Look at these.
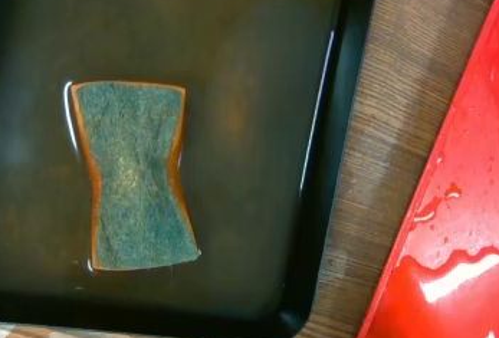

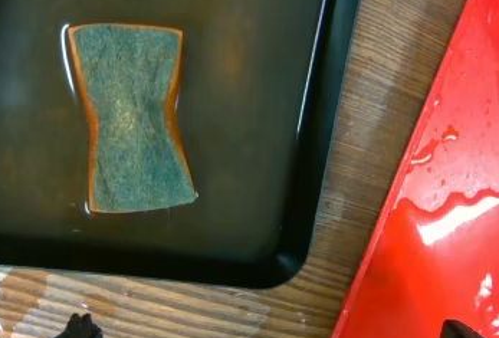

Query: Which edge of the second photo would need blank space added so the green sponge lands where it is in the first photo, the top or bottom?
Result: Top.
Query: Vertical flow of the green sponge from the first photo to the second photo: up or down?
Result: Up.
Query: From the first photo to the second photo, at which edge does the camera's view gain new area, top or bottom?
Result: Bottom.
